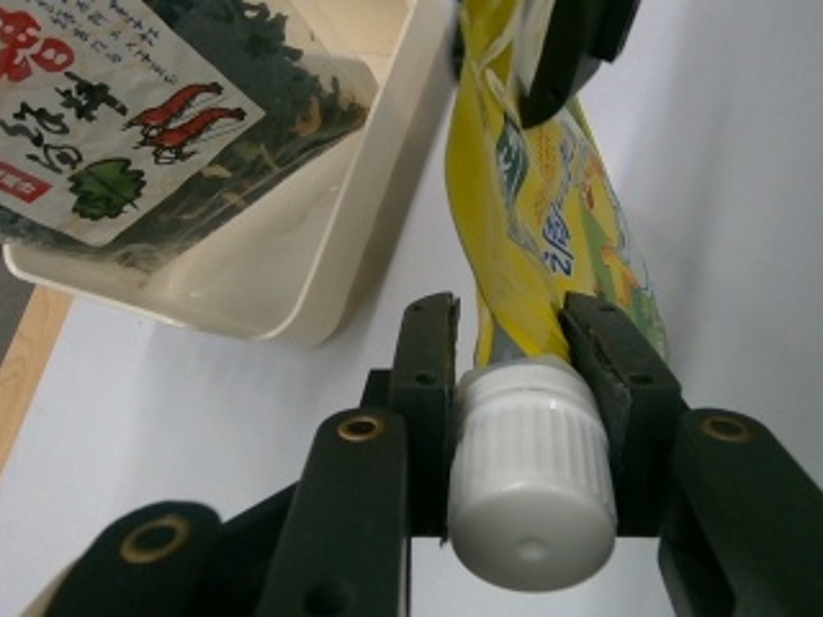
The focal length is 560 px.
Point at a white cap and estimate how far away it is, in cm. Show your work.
Location: (531, 520)
Edge pixels: (451, 474), (608, 474)
Apparent size = 608 - 451 = 157 px
Physical size ≈ 2.1 cm
Distance from the camera = focal length · physical size / apparent size = 560 · 2.1 / 157 = 7.5 cm
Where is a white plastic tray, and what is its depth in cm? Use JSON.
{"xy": [258, 284], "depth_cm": 31.7}
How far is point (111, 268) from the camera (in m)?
0.287
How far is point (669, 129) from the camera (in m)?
0.271
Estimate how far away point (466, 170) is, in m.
0.084
